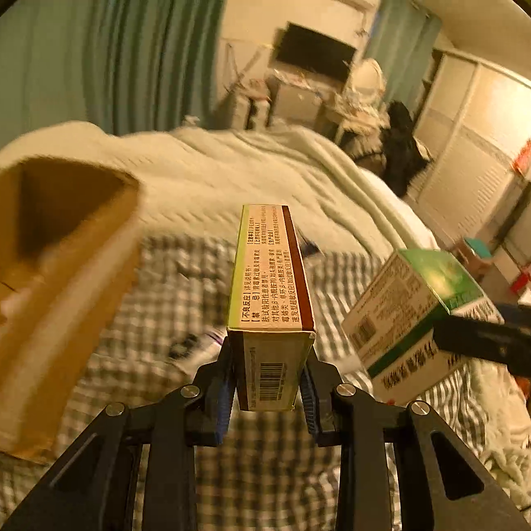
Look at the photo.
Prompt: Does a 7 cm opening suffice to grasp the cardboard box seen at (271, 334) across its width? (yes/no)
Response: yes

